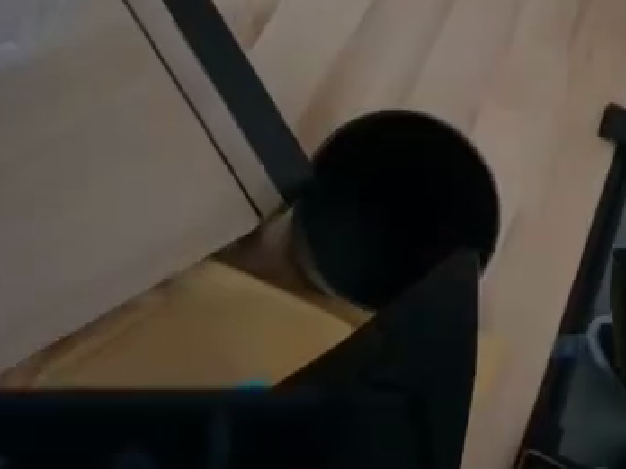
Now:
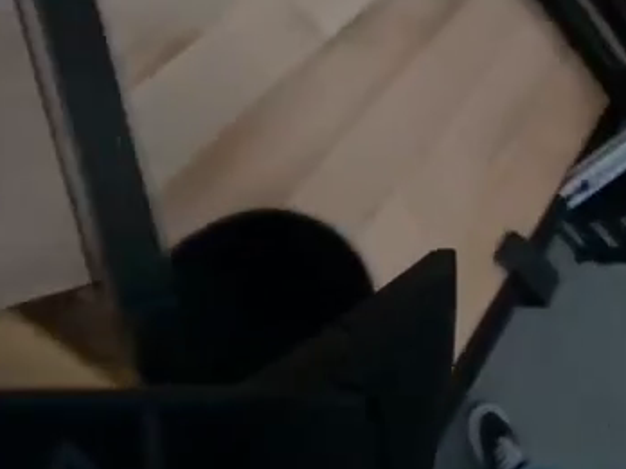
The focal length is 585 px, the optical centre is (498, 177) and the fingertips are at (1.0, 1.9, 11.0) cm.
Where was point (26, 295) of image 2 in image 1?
[213, 246]
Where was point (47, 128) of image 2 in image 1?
[186, 104]
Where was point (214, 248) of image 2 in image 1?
[345, 152]
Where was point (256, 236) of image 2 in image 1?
[379, 133]
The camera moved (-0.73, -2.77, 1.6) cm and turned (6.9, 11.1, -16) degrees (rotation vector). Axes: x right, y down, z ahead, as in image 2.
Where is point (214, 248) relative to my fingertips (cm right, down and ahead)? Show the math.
In image 1: (345, 152)
Lens distortion: small
Without the rotation = (345, 152) rotated by (-6.9, -11.1, 16) degrees = (222, 162)
Shift in y = 162 - 248 = -86 px
Pixels from centre = 162 - 177 = -15 px
Depth = (focal length × move down - pixels from centre × move ahead) / shift = (585 × (-2.77) - (-15) × 1.6) / (-86) = (-1620.45 - (-24)) / (-86) = -1596.45 / (-86) = 18.6 cm
Right of the camera = (x - centre x) × depth / focal length = (214 - 498) × 18.6 / 585 = -9.0 cm
Down from the camera = (y - centre y) × depth / focal length = (248 - 177) × 18.6 / 585 = 2.3 cm
From the fingertips = (right, down, depth) - fingertips = (-9.0, 2.3, 18.6) - (1.0, 1.9, 11.0) = (-10.0, 0.4, 7.6) cm
Between the fingers? no
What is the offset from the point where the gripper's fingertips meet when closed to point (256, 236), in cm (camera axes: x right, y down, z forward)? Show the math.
In image 1: (379, 133)
Lens distortion: small
Without the rotation = (379, 133) rotated by (-6.9, -11.1, 16) degrees = (265, 153)
Shift in y = 153 - 236 = -83 px
Pixels from centre = 153 - 177 = -24 px
Depth = (focal length × move down - pixels from centre × move ahead) / shift = (585 × (-2.77) - (-24) × 1.6) / (-83) = (-1620.45 - (-38.4)) / (-83) = -1582.05 / (-83) = 19.1 cm
Right of the camera = (x - centre x) × depth / focal length = (256 - 498) × 19.1 / 585 = -7.9 cm
Down from the camera = (y - centre y) × depth / focal length = (236 - 177) × 19.1 / 585 = 1.9 cm
From the fingertips = (right, down, depth) - fingertips = (-7.9, 1.9, 19.1) - (1.0, 1.9, 11.0) = (-8.9, 0.0, 8.1) cm
Between the fingers? no
